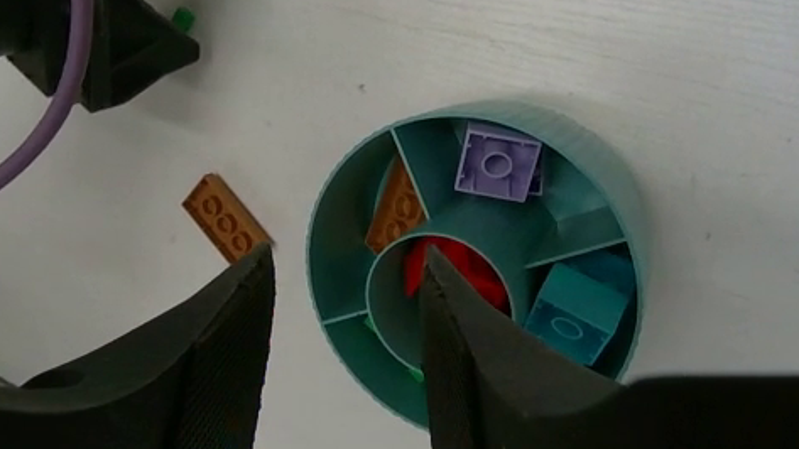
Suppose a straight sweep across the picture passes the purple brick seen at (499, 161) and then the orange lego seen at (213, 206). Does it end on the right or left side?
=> Left.
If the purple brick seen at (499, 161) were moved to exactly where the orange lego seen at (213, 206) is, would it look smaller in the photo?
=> Yes.
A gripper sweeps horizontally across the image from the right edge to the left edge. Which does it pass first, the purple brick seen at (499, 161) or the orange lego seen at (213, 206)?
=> The purple brick.
